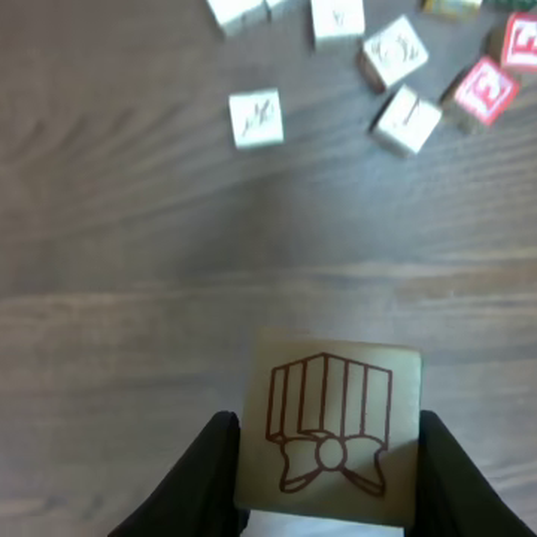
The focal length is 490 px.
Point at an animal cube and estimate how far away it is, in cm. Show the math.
Pixel: (394, 54)
Opposite edges: (377, 34), (405, 76)
Apparent size = √((405 − 377)² + (76 − 34)²) = 50 px
True size ≈ 3.0 cm
Distance from the camera = focal length × true size ÷ apparent size = 490 × 3.0 ÷ 50 = 29.4 cm
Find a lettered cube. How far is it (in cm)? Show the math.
Pixel: (484, 90)
Opposite edges: (458, 79), (500, 113)
Apparent size = √((500 − 458)² + (113 − 79)²) = 54 px
True size ≈ 3.3 cm
Distance from the camera = focal length × true size ÷ apparent size = 490 × 3.3 ÷ 54 = 29.9 cm
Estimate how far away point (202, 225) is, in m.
0.34
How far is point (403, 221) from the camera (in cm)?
33.9
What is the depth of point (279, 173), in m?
0.33
